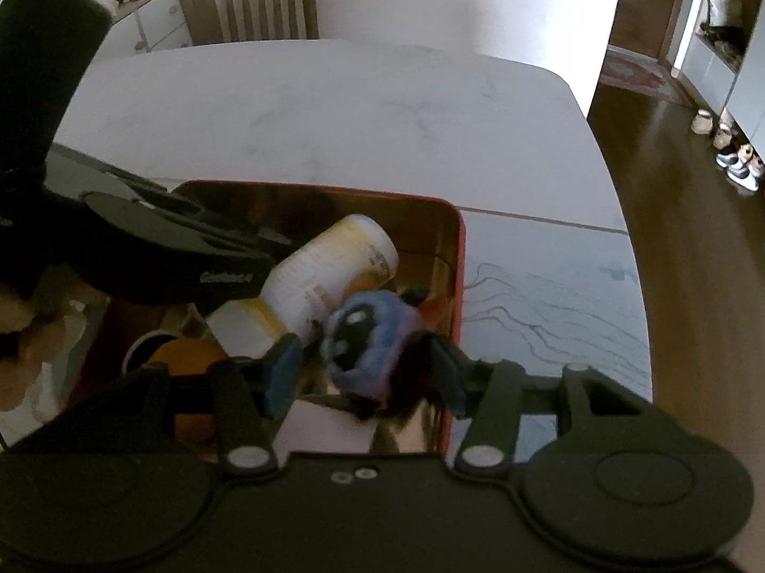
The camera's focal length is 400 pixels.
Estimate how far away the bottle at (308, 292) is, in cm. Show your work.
Physical size ≈ 10.5 cm
Edges: (226, 352), (387, 236)
Apparent size = √((387 − 226)² + (352 − 236)²) = 198 px
Distance = focal length × physical size / apparent size = 400 × 10.5 / 198 = 21.2 cm
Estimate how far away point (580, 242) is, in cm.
26.7
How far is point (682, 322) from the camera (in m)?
0.971
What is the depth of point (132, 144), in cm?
38.3
